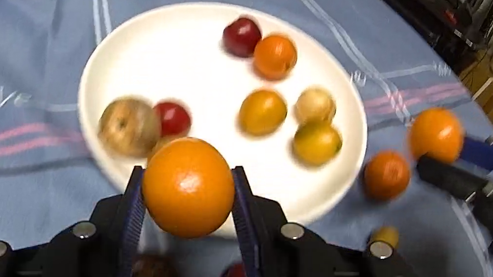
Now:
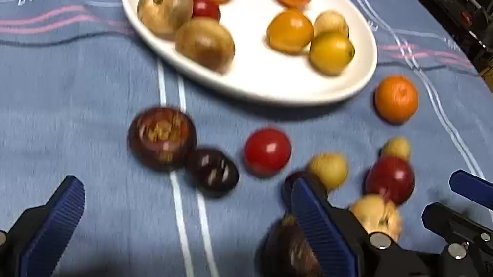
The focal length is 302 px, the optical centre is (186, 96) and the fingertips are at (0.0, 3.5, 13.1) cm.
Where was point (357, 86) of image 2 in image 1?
[347, 184]
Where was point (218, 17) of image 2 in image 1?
[189, 125]
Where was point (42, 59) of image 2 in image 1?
[12, 190]
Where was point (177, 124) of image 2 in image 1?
[158, 269]
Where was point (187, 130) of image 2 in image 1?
[169, 274]
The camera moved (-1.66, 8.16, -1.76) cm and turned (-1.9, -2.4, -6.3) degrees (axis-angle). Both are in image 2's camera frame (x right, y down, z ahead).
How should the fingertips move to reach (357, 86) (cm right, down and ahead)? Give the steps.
In image 1: (347, 184)
Lens distortion: too large to triangulate
Estimated depth ~ 20.7 cm
Right of the camera ~ 13.2 cm
Down from the camera ~ -0.8 cm
Offset = (right, down, depth) - fingertips = (13.2, -0.8, 20.7) - (0.0, 3.5, 13.1) = (13.2, -4.3, 7.6) cm
If I closed now, would that point be between the fingertips? no
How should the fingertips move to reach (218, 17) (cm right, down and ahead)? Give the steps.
In image 1: (189, 125)
Lens distortion: small
Corrected for the turn = (189, 125) rotated by (1.9, 2.4, 6.3) degrees = (199, 116)
Disparity in y = 116 - 17 = 99 px
Pixels from centre = 116 - 96 = 20 px
Depth = (focal length * move down - pixels from centre * move ahead) / disparity = (302 * 8.16 - 20 * (-1.76)) / 99 = (2464.32 - (-35.2)) / 99 = 2499.52 / 99 = 25.2 cm
Right of the camera ~ 2.8 cm
Down from the camera ~ -6.8 cm
Offset = (right, down, depth) - fingertips = (2.8, -6.8, 25.2) - (0.0, 3.5, 13.1) = (2.8, -10.3, 12.1) cm
If I closed now, would that point be between the fingertips? no
